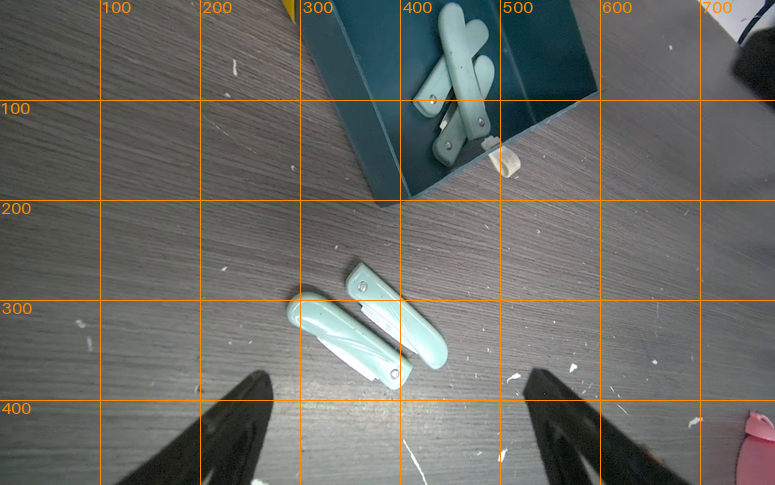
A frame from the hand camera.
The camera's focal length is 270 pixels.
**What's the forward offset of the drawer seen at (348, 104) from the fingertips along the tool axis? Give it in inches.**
4.8

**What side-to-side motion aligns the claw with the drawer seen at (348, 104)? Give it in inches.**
left 1.1

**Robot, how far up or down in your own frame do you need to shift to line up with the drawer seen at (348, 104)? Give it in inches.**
up 3.1

